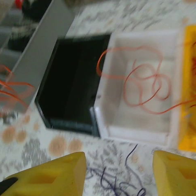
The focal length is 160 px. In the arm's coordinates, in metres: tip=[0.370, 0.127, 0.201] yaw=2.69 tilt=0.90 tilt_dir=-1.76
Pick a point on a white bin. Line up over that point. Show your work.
White bin: pixel (143, 132)
Spot straight below the gripper: (155, 164)
Offset right in the image ≈ -0.008 m
Offset up in the image ≈ 0.044 m
Image right, in the arm's axes = (cos(yaw), sin(yaw)) = (cos(2.69), sin(2.69)) = (-0.900, 0.436)
Image up, in the arm's axes = (-sin(yaw), cos(yaw)) = (-0.436, -0.900)
Move = offset right × image right + offset up × image up = -0.008 × (-0.900, 0.436) + 0.044 × (-0.436, -0.900) = (-0.012, -0.043) m
Goal = tip + move = (0.370, 0.127) + (-0.012, -0.043) = (0.358, 0.084) m
Distance to move = √((-0.012)² + (-0.043)²) = 0.045 m
Lined up before moving (within 0.02 m)? 0.045 ≥ 0.02, so no
